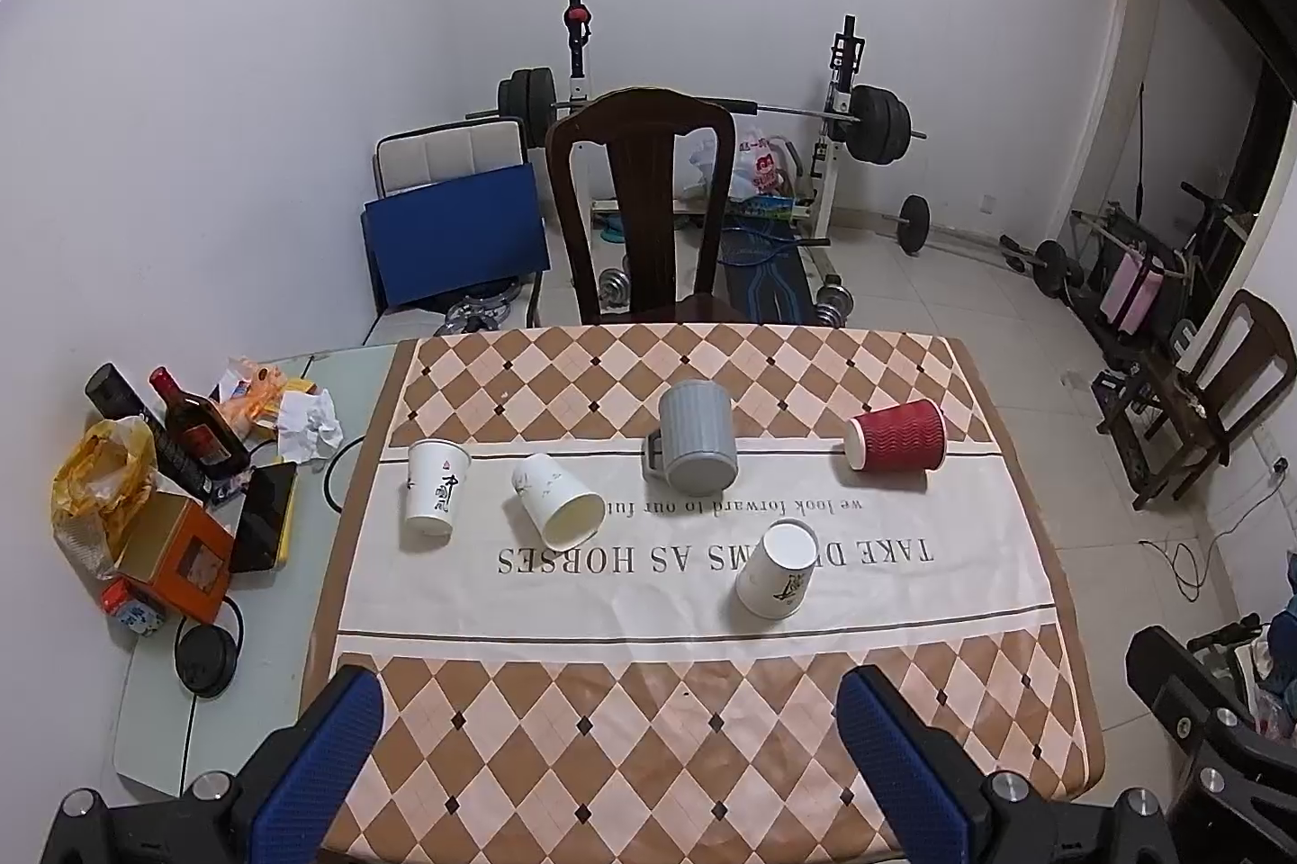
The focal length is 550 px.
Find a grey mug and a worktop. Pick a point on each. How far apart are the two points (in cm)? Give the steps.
Grey mug: pixel (698, 448), depth ≈ 56.6 cm
Worktop: pixel (692, 760), depth ≈ 46.9 cm
Difference in the image plane ≈ 29.7 cm
Depth difference = 56.6 − 46.9 = 9.7 cm
Distance = √(difference in the image plane² + depth difference²) = √(29.7² + 9.7²) = 31.2 cm
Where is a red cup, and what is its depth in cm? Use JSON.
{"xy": [896, 436], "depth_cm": 58.0}
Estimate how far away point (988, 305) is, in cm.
202.9
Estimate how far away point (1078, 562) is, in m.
1.306
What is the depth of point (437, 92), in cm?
156.0
